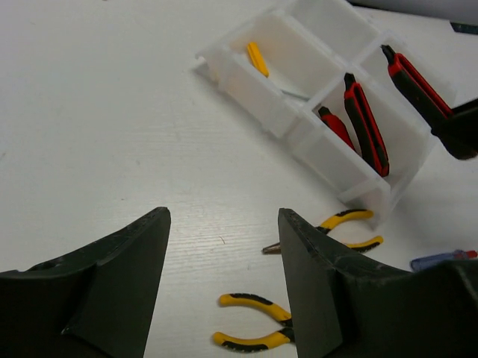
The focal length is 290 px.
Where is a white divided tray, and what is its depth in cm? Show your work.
Position in the image: (312, 41)
Edges: (258, 15), (421, 165)
Span in pixels = √((421 - 258)² + (165 - 15)²) = 222 px
Real span ≈ 32.7 cm
Depth = focal length × real span / span in pixels = 290 × 32.7 / 222 = 42.7 cm
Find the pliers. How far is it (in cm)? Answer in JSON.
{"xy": [284, 335], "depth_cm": 32.0}
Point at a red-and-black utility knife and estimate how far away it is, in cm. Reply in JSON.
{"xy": [374, 154], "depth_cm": 39.8}
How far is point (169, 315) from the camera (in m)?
0.316
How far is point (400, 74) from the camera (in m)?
0.304
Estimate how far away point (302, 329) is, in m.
0.098
